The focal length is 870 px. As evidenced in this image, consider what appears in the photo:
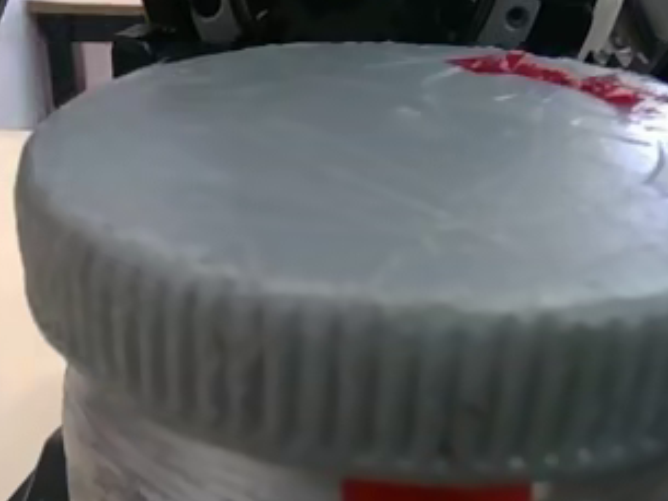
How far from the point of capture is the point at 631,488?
56 mm

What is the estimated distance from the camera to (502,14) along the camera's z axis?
0.116 m

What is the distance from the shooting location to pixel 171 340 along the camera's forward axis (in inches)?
2.07

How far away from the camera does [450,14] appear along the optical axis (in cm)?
11.7

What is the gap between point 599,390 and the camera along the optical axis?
5.2cm

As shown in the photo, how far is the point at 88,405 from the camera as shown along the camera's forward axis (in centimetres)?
5.6

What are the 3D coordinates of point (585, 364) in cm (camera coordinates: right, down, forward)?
(1.5, 0.7, 5.1)

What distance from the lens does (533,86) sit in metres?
0.069

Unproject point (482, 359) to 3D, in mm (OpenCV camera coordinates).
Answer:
(8, 6, 50)

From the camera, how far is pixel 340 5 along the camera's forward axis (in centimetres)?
11.7

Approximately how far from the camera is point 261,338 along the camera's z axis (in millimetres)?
51

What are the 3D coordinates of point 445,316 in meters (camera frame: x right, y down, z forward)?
(0.006, 0.004, 0.050)
